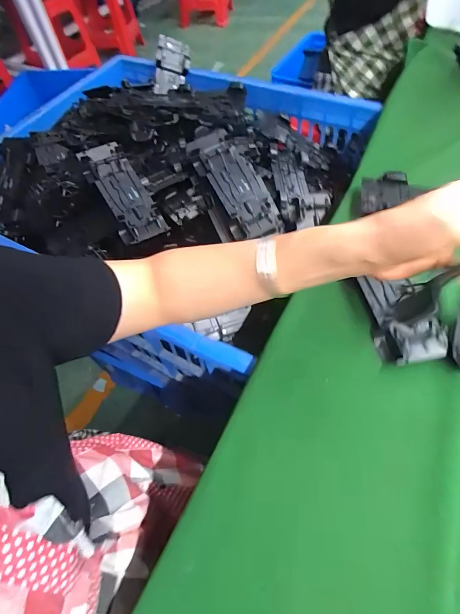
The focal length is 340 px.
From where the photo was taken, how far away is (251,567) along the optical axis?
337mm

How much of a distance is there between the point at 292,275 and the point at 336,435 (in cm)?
18.3

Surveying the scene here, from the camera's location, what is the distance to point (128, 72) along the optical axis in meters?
0.931

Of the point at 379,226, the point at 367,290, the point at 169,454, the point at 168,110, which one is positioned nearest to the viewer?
the point at 379,226

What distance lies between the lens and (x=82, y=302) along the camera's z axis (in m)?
0.266

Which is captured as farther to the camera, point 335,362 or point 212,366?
point 212,366

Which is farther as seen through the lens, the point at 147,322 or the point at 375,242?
the point at 147,322

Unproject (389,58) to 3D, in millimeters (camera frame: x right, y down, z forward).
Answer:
(421, -657, 909)

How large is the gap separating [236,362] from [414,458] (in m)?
0.206

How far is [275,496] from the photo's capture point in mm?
361

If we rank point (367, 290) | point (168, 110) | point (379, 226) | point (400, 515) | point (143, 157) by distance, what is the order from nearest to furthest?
point (379, 226)
point (400, 515)
point (367, 290)
point (143, 157)
point (168, 110)

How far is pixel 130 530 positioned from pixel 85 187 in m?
0.506

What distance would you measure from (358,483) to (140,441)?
303mm

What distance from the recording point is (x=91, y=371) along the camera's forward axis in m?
1.185

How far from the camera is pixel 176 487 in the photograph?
473 millimetres

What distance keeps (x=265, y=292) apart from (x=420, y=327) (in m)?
0.177

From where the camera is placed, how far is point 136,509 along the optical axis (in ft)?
1.307

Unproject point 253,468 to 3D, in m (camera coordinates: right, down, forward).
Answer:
(0.025, 0.175, 0.374)

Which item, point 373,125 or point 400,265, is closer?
point 400,265

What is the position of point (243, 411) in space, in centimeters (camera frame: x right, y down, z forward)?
(1.5, 11.7, 38.5)

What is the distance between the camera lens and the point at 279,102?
0.783 m

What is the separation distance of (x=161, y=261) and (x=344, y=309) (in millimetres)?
219

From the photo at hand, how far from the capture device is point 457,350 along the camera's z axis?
348 mm
